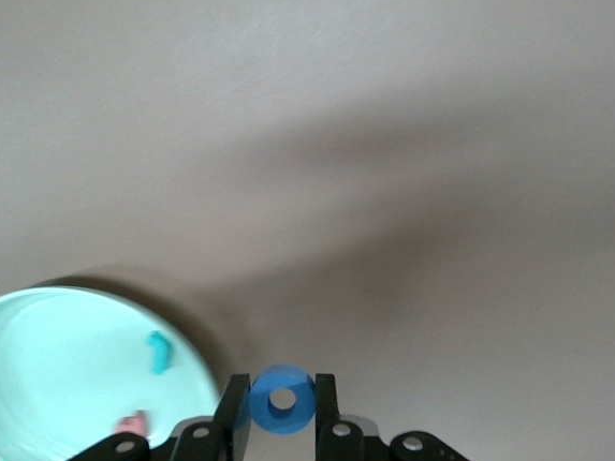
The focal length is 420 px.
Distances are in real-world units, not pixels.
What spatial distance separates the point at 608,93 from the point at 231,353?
28.3cm

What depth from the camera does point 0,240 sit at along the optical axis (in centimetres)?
28.4

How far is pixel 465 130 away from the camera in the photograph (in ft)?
0.782

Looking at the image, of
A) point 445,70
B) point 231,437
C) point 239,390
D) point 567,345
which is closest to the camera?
point 231,437

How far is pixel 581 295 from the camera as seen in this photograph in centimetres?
26.6

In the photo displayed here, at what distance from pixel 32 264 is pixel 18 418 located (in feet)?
0.444

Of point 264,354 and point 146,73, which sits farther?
point 264,354

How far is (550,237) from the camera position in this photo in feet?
0.838

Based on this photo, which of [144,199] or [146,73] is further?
[144,199]

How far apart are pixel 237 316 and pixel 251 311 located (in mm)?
11

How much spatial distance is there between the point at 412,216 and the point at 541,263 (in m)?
0.088

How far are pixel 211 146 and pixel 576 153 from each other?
0.213 m

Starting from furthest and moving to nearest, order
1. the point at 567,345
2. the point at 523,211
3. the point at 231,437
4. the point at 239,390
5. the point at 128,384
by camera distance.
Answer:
the point at 128,384
the point at 567,345
the point at 523,211
the point at 239,390
the point at 231,437

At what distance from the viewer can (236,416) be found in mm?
130

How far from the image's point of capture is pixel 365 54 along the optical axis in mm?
229

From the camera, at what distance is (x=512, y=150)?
240mm

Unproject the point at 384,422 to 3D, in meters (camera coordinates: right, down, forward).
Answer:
(0.059, 0.147, 0.312)

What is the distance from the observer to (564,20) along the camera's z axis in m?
0.217

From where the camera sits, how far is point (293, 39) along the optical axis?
0.752 ft

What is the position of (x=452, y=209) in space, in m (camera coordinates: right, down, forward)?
(0.088, -0.013, 0.254)

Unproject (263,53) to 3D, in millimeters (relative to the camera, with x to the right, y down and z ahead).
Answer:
(-25, -99, 233)

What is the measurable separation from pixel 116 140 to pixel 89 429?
234mm

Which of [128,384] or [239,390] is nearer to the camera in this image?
[239,390]
